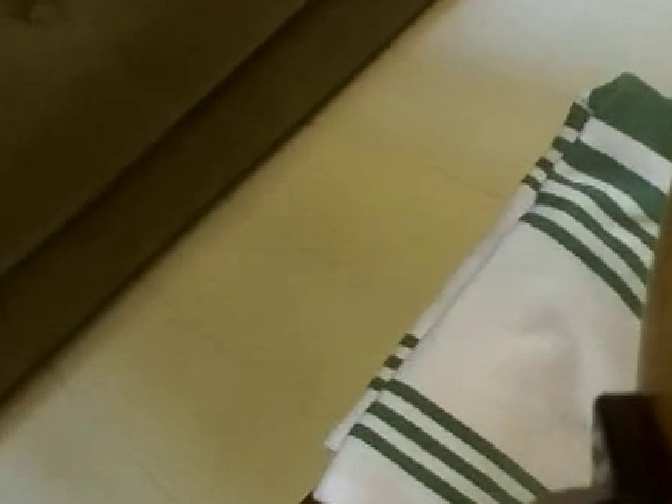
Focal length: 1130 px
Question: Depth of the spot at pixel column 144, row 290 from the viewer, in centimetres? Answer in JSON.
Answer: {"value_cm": 78.5}

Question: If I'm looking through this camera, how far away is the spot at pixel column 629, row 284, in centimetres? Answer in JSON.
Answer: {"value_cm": 46.6}

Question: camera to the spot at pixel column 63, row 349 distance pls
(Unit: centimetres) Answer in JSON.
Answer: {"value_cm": 77.8}

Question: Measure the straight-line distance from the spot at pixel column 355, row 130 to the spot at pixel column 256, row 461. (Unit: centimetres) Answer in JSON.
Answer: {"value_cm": 25.8}

